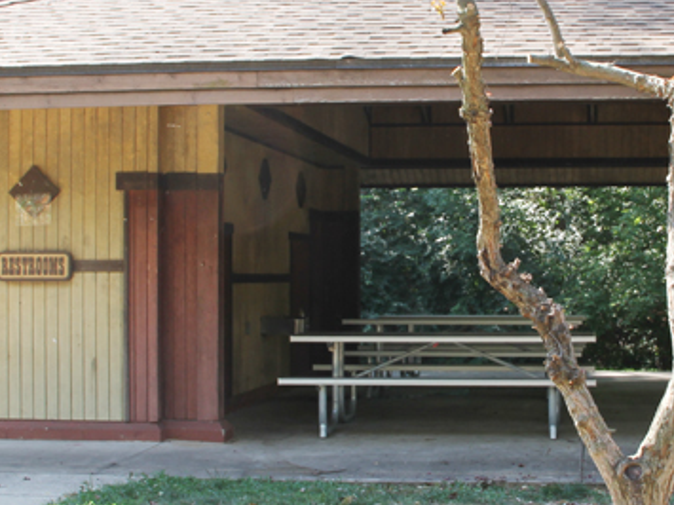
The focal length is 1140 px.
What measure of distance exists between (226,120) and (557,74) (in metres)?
3.06

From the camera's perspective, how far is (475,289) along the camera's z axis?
57.0 ft

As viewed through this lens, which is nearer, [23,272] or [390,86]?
[390,86]

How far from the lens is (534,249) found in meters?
16.9

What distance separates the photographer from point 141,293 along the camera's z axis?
809 cm

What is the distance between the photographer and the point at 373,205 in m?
18.4

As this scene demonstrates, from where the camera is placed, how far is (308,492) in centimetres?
629

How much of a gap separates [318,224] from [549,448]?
5.13 m

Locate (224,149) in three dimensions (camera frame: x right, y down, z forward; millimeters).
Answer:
(-813, -768, 8570)

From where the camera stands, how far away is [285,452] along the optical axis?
7.65 meters

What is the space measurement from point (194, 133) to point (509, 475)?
3.28 meters

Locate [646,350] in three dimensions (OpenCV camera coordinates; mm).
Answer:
(4621, 1471, 16596)

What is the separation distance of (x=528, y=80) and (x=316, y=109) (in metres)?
4.28

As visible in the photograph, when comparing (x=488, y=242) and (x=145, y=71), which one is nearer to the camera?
(x=488, y=242)

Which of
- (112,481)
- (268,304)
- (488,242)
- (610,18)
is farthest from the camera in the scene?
(268,304)

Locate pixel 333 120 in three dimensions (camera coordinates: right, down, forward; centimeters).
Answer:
(-3, -132, 1142)

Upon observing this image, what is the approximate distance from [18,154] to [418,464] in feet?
11.9

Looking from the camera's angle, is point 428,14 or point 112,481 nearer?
point 112,481

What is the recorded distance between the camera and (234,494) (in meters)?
6.23

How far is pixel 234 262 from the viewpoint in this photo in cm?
968

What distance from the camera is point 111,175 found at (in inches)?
321

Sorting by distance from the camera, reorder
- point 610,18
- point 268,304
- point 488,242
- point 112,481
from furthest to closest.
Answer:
point 268,304 → point 610,18 → point 112,481 → point 488,242

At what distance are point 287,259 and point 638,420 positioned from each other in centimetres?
394
